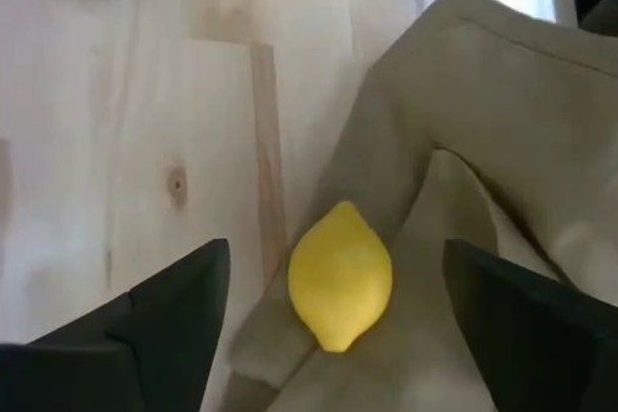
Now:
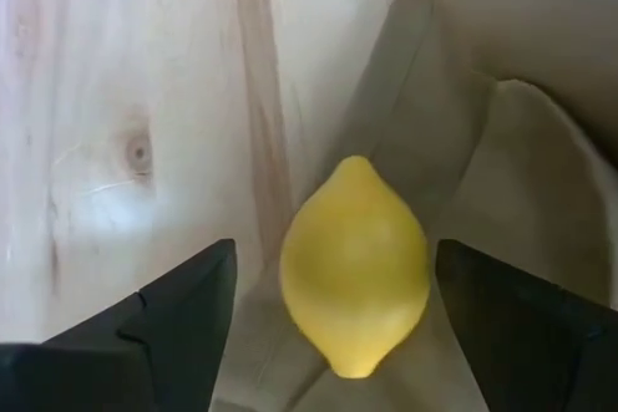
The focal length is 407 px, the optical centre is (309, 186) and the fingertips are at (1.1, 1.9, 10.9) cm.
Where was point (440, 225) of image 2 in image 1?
[394, 247]
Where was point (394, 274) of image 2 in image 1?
[368, 281]
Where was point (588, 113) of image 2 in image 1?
[487, 174]
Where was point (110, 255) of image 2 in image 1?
[151, 257]
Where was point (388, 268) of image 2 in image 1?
[364, 277]
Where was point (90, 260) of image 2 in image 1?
[136, 261]
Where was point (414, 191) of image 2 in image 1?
[375, 221]
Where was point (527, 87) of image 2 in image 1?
[453, 156]
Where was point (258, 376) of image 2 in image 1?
[269, 355]
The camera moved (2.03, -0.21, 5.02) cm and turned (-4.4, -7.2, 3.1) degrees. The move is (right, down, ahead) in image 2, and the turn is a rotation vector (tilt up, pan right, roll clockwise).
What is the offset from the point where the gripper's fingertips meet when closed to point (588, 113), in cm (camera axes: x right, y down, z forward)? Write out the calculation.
In image 1: (487, 174)
Lens distortion: small
Corrected for the turn = (487, 174) rotated by (4.4, 7.2, -3.1) degrees = (551, 129)
Disparity in x = 551 − 588 = -37 px
Pixels from centre = 551 − 309 = 242 px
Depth = (focal length × move right − pixels from centre × move ahead) ÷ disparity = (407 × 2.03 − 242 × 5.02) ÷ (-37) = (826.21 − 1214.84) ÷ (-37) = -388.63 ÷ (-37) = 10.5 cm
Right of the camera = (x − centre x) × depth ÷ focal length = (588 − 309) × 10.5 ÷ 407 = 7.2 cm
Down from the camera = (y − centre y) × depth ÷ focal length = (113 − 186) × 10.5 ÷ 407 = -1.9 cm
From the fingertips = (right, down, depth) − fingertips = (7.2, -1.9, 10.5) − (1.1, 1.9, 10.9) = (6.1, -3.8, -0.4) cm
Between the fingers? no
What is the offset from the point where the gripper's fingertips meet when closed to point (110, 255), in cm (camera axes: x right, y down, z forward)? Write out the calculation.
In image 1: (151, 257)
Lens distortion: small
Corrected for the turn = (151, 257) rotated by (4.4, 7.2, -3.1) degrees = (212, 230)
Disparity in x = 212 − 110 = 102 px
Pixels from centre = 212 − 309 = -97 px
Depth = (focal length × move right − pixels from centre × move ahead) ÷ disparity = (407 × 2.03 − (-97) × 5.02) ÷ 102 = (826.21 − (-486.94)) ÷ 102 = 1313.15 ÷ 102 = 12.9 cm
Right of the camera = (x − centre x) × depth ÷ focal length = (110 − 309) × 12.9 ÷ 407 = -6.3 cm
Down from the camera = (y − centre y) × depth ÷ focal length = (255 − 186) × 12.9 ÷ 407 = 2.2 cm
From the fingertips = (right, down, depth) − fingertips = (-6.3, 2.2, 12.9) − (1.1, 1.9, 10.9) = (-7.4, 0.3, 2.0) cm
Between the fingers? no
